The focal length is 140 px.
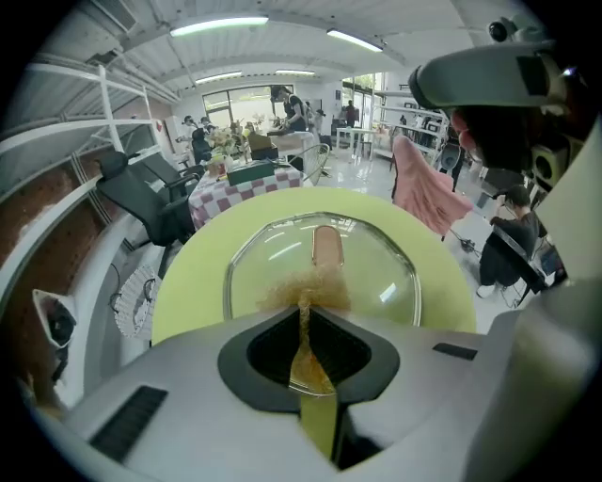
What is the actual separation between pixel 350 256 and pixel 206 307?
0.251 meters

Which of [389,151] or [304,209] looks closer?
[304,209]

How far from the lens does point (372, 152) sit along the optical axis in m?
3.380

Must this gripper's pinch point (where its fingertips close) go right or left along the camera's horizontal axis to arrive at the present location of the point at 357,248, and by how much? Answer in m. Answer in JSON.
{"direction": "right", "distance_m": 0.097}

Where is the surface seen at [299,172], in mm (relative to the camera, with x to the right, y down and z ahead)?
(-13, -368, 783)

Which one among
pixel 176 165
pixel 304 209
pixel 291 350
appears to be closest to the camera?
pixel 291 350

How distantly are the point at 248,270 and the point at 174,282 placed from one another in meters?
0.155

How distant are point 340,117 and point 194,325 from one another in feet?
19.154

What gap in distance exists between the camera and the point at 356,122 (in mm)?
3791

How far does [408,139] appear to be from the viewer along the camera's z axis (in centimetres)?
68.3

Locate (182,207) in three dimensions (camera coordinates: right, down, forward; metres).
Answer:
(-0.711, -0.171, 0.692)

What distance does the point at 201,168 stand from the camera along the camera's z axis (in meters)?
1.516

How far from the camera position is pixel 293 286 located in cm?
10.9

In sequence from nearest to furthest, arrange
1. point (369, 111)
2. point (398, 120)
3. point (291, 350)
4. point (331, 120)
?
point (291, 350) < point (398, 120) < point (369, 111) < point (331, 120)

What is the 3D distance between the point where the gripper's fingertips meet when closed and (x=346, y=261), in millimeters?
146

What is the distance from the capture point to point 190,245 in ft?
0.924

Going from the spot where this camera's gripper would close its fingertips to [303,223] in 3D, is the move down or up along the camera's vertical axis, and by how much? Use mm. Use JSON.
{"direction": "up", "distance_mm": 82}

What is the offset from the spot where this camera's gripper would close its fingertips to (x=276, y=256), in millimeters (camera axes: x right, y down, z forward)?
(-54, -17, 142)

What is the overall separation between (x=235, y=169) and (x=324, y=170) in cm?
241.5

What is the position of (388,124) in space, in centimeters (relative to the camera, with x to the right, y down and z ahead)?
(239.4, -310.5, 298.8)

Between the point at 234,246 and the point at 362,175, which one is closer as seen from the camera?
the point at 234,246

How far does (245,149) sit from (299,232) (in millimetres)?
1048

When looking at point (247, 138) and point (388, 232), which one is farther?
point (247, 138)

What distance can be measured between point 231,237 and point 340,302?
0.268 meters

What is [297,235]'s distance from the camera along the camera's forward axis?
28.5 centimetres

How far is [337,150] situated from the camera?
3.791 meters

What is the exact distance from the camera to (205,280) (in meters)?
0.217
